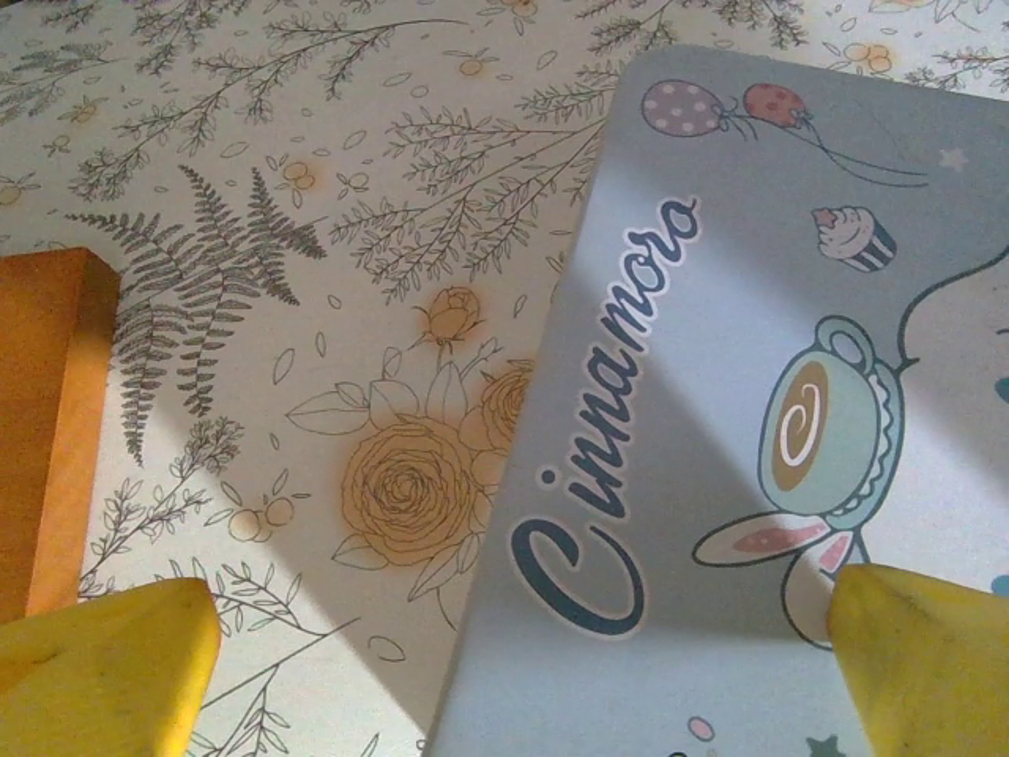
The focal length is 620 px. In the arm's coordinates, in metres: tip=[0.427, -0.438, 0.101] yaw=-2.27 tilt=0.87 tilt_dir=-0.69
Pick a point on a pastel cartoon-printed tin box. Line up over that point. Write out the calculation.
Pastel cartoon-printed tin box: pixel (768, 398)
Where the gripper would land: (522, 606)
Error right in the image ≈ 0.045 m
Error up in the image ≈ 0.034 m
Image right, in the arm's axes = (cos(yaw), sin(yaw)) = (cos(-2.27), sin(-2.27)) = (-0.644, -0.765)
Image up, in the arm's axes = (-sin(yaw), cos(yaw)) = (0.765, -0.644)
Move = error right × image right + error up × image up = 0.045 × (-0.644, -0.765) + 0.034 × (0.765, -0.644) = (-0.003, -0.056) m
Target = tip + move = (0.427, -0.438) + (-0.003, -0.056) = (0.424, -0.494) m
Distance to move = √((-0.003)² + (-0.056)²) = 0.056 m
Lined up before moving (within 0.02 m)? 0.056 ≥ 0.02, so no
